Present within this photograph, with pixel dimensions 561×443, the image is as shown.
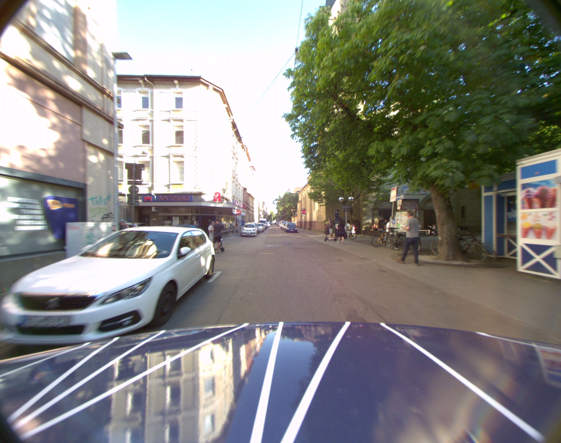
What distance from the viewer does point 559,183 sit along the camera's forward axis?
4432 millimetres

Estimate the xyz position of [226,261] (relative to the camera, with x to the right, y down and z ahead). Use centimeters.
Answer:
(-240, 165, 863)

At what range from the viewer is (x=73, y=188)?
5545 mm

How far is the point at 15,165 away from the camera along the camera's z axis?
4.30 metres

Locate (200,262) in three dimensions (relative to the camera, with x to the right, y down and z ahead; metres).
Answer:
(-2.00, 0.96, 4.88)

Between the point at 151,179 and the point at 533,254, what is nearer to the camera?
the point at 533,254

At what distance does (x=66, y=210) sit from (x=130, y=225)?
311cm

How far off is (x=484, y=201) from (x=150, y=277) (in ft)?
35.8

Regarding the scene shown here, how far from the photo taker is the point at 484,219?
7.56m

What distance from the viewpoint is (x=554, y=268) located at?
4553 millimetres

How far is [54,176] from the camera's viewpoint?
506cm

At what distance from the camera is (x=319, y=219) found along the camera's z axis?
27.1 m

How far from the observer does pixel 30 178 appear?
4.57 metres

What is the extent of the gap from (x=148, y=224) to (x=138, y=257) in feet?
57.3

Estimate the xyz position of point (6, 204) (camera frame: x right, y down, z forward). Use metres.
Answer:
(-5.89, -0.42, 4.23)

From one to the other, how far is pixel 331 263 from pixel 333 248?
15.7 feet

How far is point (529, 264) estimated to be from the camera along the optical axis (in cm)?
499

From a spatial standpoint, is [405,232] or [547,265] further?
[405,232]

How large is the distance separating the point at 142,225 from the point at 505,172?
20556 mm

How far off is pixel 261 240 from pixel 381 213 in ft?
49.9

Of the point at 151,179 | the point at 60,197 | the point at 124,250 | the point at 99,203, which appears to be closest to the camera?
the point at 124,250

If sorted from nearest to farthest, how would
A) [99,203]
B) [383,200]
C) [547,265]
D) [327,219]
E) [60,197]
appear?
1. [547,265]
2. [60,197]
3. [99,203]
4. [383,200]
5. [327,219]
